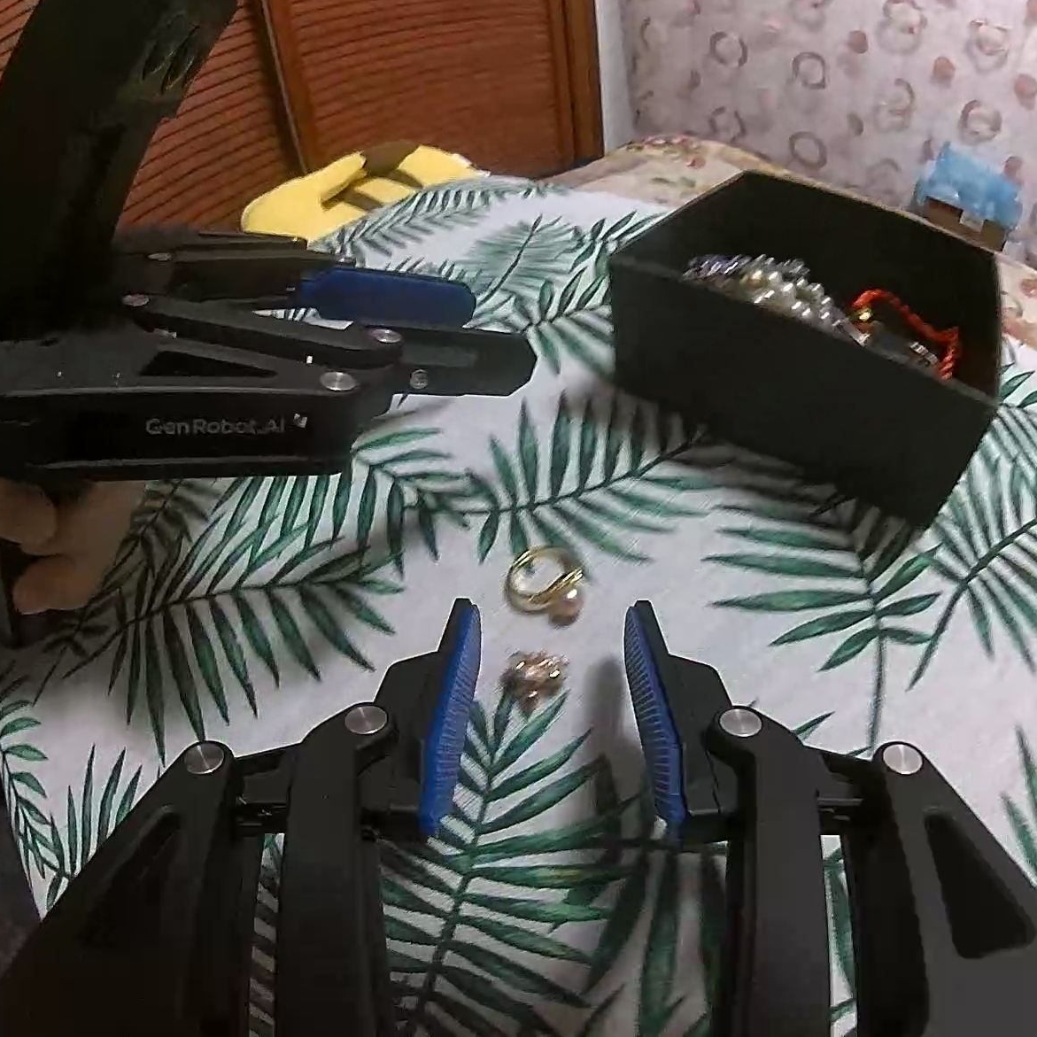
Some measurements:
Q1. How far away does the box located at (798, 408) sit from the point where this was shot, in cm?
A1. About 15.4 centimetres.

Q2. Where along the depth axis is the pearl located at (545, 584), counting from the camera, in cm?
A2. About 15.5 centimetres.

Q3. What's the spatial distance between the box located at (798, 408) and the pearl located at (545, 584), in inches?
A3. About 3.7 inches.

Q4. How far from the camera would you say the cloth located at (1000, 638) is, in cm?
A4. About 11.9 centimetres.

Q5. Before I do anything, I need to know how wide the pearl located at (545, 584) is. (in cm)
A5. About 2.3 centimetres.

